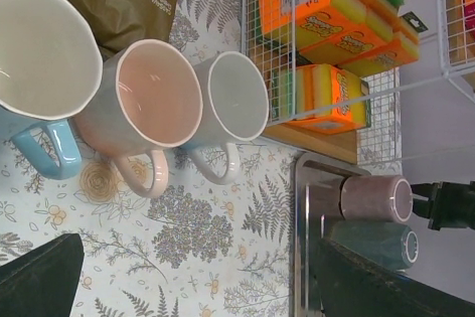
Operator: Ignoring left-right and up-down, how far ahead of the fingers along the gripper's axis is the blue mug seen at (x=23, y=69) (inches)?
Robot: Approx. 7 inches.
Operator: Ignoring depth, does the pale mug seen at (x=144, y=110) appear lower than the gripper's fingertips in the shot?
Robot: No.
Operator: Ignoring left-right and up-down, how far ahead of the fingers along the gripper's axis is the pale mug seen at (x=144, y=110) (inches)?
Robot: Approx. 9 inches.
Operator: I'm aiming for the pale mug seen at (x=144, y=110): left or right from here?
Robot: Left.
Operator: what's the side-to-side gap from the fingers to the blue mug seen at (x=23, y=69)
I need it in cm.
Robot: Left: 13 centimeters.
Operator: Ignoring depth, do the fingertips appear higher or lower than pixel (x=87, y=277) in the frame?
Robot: Higher.
